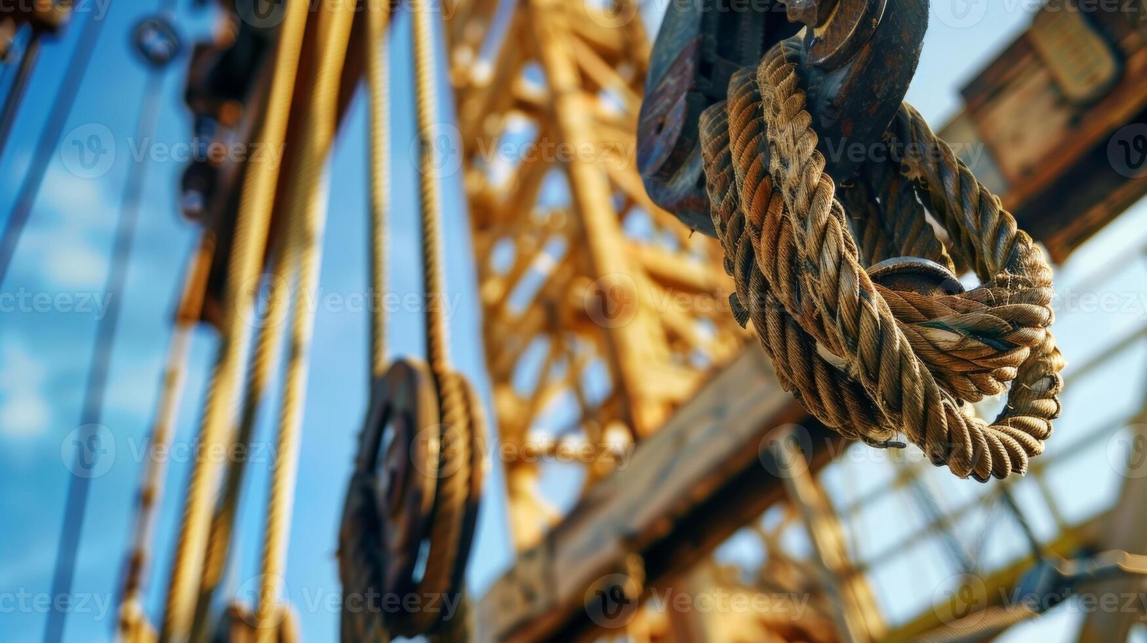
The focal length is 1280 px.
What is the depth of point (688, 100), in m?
1.18
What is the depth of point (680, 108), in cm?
118.5
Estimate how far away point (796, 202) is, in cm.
101.0
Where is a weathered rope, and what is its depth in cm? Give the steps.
Pixel: (863, 318)
Endpoints: (718, 105), (1038, 453)
Apparent size = sqrt((1038 - 718)**2 + (453 - 105)**2) = 473 px
Real size ~ 38.0 cm
Distance from the camera = focal length * real size / apparent size = 1280 * 38.0 / 473 = 102.8 cm
